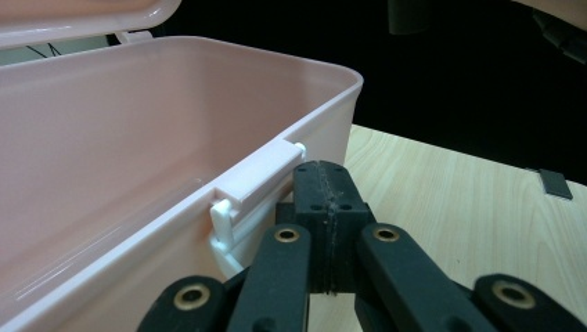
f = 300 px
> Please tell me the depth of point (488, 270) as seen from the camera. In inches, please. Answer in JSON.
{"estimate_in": 8.4}
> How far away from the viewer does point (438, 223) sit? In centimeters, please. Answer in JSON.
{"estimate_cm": 24.9}
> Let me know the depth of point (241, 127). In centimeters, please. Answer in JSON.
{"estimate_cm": 24.2}
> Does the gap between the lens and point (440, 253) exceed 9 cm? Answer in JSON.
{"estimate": true}
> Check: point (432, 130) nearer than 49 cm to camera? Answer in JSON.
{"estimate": false}
